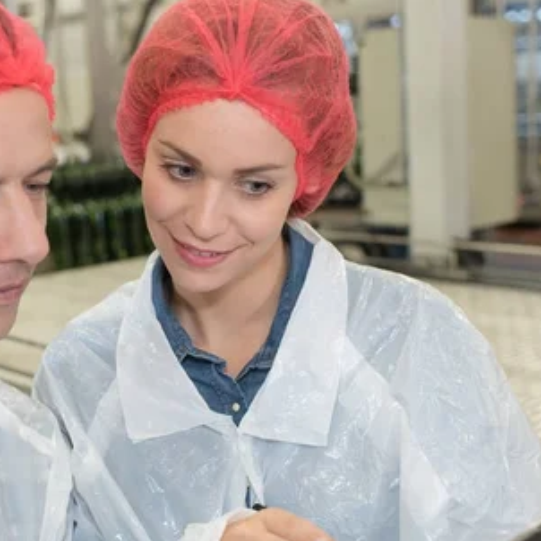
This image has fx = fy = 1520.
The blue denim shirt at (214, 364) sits 1.42 metres from the camera.
